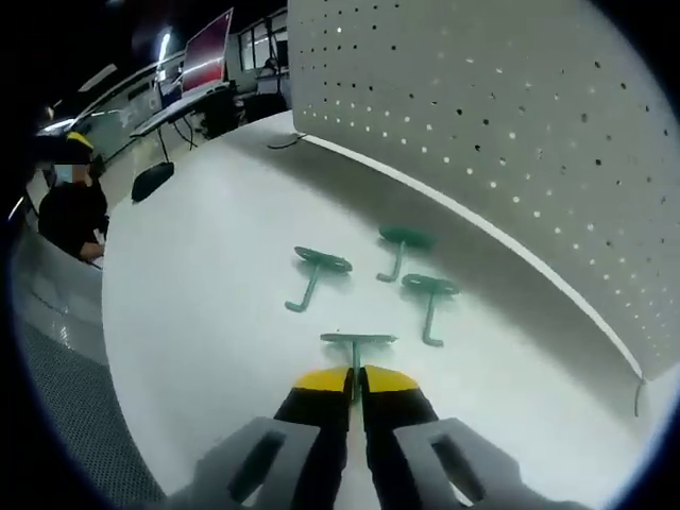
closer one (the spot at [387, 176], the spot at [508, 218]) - the spot at [508, 218]
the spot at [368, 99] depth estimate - 8 inches
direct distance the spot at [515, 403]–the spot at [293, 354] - 6 inches
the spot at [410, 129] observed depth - 8 inches
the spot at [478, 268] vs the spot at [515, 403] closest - the spot at [515, 403]
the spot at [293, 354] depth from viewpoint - 5 inches
